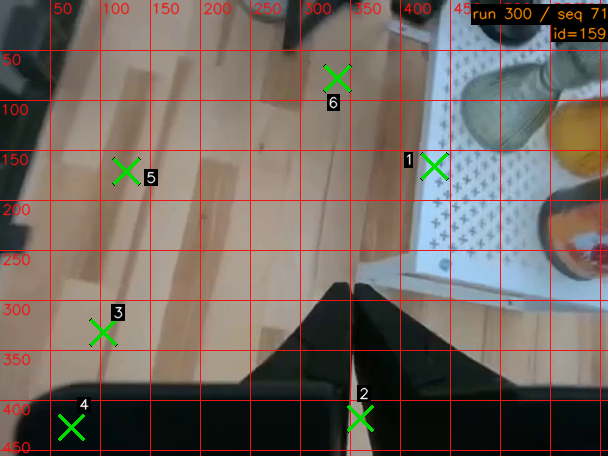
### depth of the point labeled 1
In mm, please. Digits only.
312

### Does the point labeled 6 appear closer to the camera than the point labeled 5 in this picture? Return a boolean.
False

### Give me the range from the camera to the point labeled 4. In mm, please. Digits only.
36

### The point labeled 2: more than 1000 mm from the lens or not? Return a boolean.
False

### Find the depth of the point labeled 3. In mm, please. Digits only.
345

